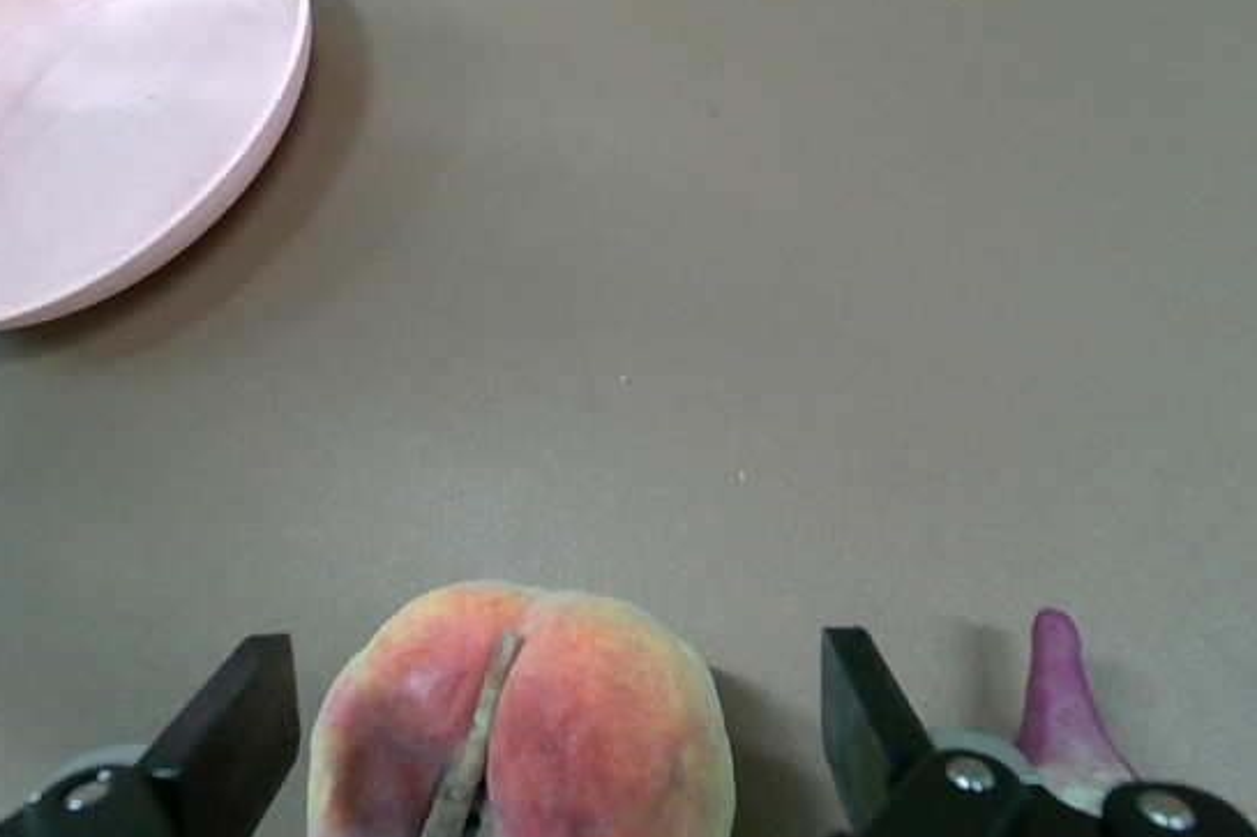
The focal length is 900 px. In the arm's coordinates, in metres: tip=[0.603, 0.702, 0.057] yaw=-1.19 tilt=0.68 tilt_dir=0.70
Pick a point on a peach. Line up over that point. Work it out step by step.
Peach: pixel (524, 736)
Spot straight below the gripper: (560, 648)
Error right in the image ≈ -0.004 m
Error up in the image ≈ -0.016 m
Image right, in the arm's axes = (cos(yaw), sin(yaw)) = (cos(-1.19), sin(-1.19)) = (0.372, -0.928)
Image up, in the arm's axes = (-sin(yaw), cos(yaw)) = (0.928, 0.372)
Move = error right * image right + error up * image up = -0.004 * (0.372, -0.928) + (-0.016) * (0.928, 0.372) = (-0.016, -0.002) m
Target = tip + move = (0.603, 0.702) + (-0.016, -0.002) = (0.587, 0.700) m
Length of the move = sqrt((-0.016)^2 + (-0.002)^2) = 0.016 m
Lined up to begin with (within 0.02 m)? 0.016 < 0.02, so yes
